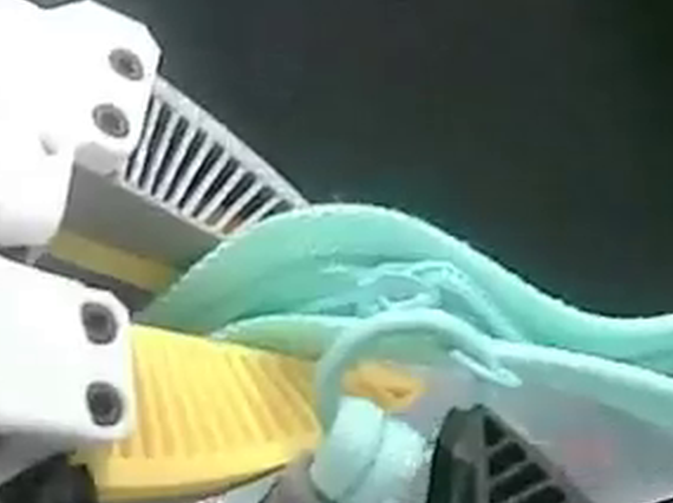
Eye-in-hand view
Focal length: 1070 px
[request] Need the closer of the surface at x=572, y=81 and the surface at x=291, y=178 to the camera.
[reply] surface at x=291, y=178
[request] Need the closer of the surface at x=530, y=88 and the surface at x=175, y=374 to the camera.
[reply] surface at x=175, y=374
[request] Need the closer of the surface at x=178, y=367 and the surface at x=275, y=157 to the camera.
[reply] surface at x=178, y=367
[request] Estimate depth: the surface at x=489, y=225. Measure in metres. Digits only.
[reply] 0.456
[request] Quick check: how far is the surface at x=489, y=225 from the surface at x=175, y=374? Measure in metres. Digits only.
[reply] 0.316
